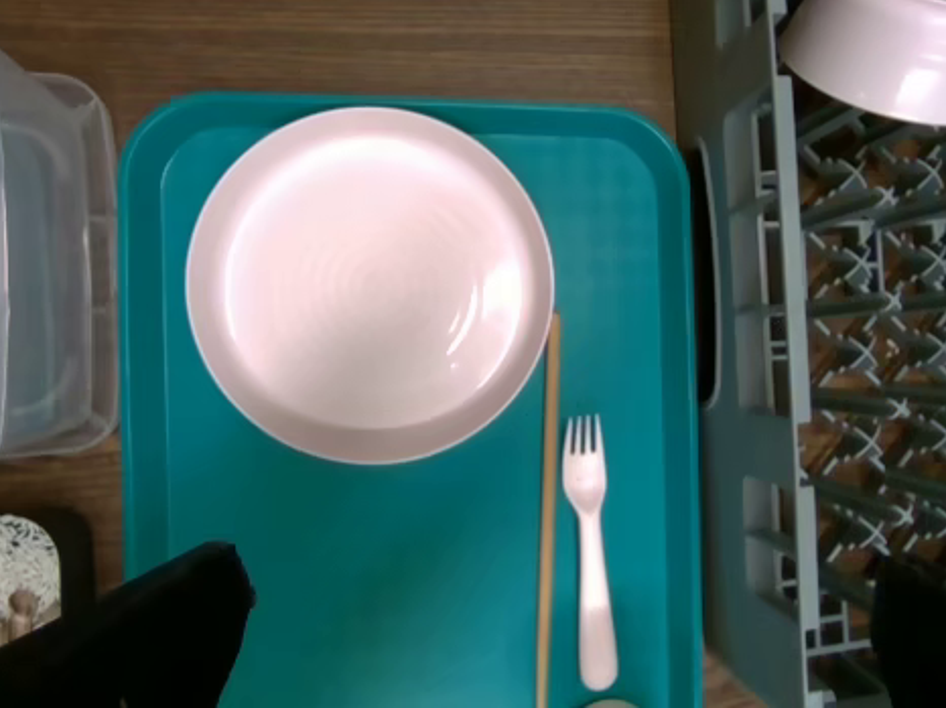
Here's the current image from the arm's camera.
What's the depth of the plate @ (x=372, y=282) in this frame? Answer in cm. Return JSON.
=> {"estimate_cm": 36.0}
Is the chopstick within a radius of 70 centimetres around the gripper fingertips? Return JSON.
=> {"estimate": true}
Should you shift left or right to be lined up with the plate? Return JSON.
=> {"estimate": "left"}
